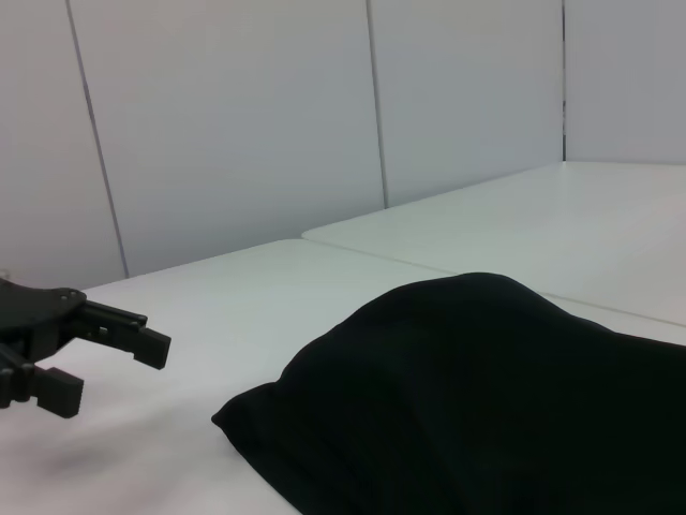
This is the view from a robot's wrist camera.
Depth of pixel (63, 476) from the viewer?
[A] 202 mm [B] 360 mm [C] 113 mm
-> [B] 360 mm
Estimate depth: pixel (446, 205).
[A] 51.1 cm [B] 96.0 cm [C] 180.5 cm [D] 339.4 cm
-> [B] 96.0 cm
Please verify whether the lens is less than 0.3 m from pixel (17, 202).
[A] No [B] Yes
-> [A] No
